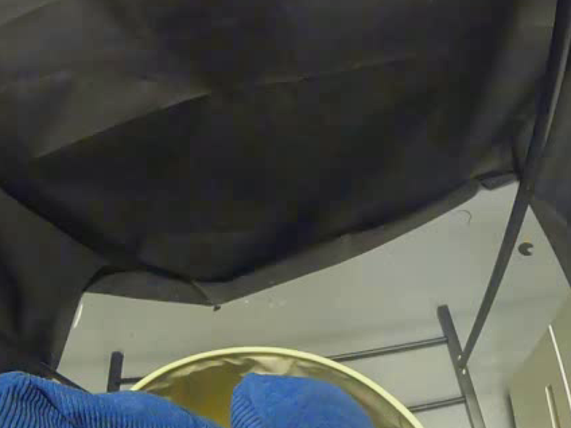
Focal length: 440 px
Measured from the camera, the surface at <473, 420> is 74.5 cm away.
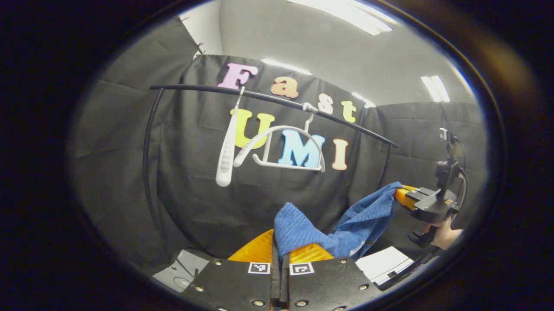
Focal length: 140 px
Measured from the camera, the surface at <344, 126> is 103.3 cm away.
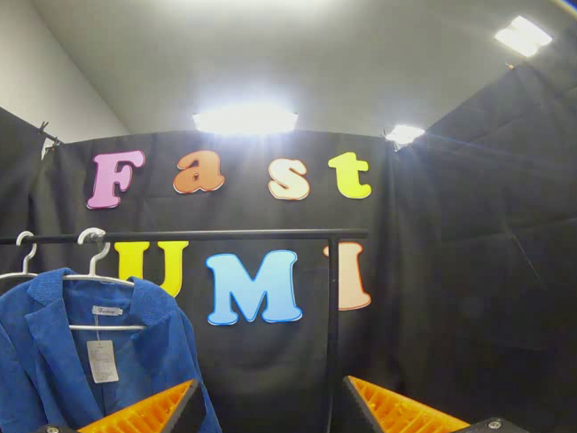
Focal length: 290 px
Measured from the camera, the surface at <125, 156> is 118.7 cm away.
